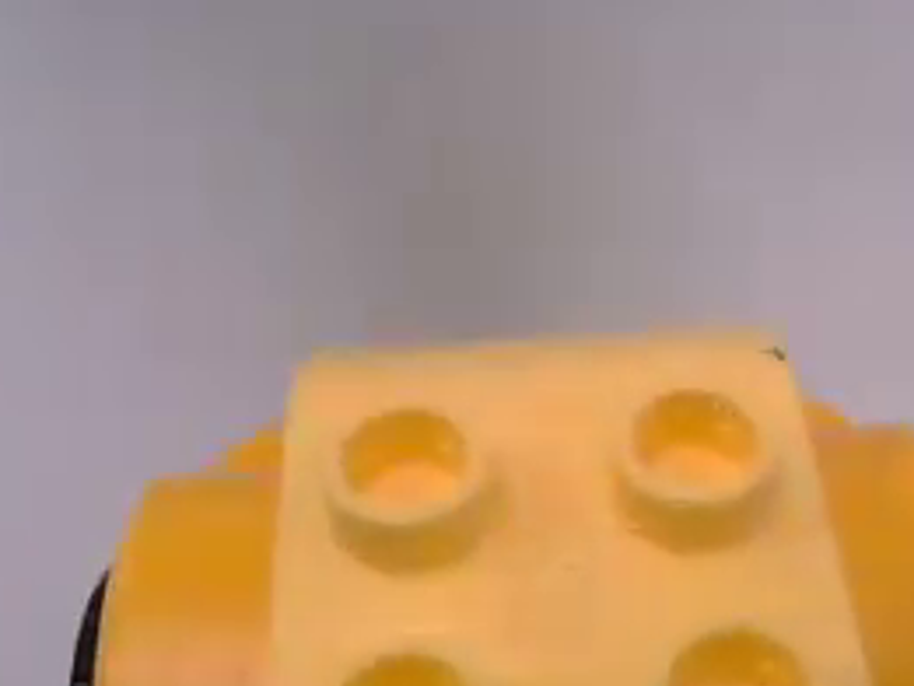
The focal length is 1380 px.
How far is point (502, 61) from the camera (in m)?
0.173
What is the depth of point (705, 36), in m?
0.178
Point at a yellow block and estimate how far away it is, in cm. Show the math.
Pixel: (572, 677)
Edge pixels: (275, 647), (844, 597)
Span in the image = √((844 - 275)² + (647 - 597)²) = 571 px
Real span ≈ 3.1 cm
Depth = focal length × real span / span in the image = 1380 × 3.1 / 571 = 7.5 cm
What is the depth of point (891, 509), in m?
0.087
